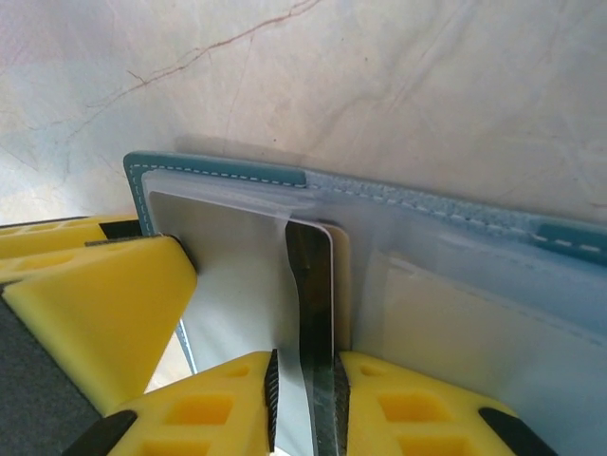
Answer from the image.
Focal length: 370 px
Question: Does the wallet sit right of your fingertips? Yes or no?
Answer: yes

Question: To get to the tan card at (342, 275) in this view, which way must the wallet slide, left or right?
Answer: left

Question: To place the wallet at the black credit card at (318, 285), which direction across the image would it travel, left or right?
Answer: left

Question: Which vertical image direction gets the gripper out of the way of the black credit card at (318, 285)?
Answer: down

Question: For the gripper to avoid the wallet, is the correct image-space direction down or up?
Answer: down

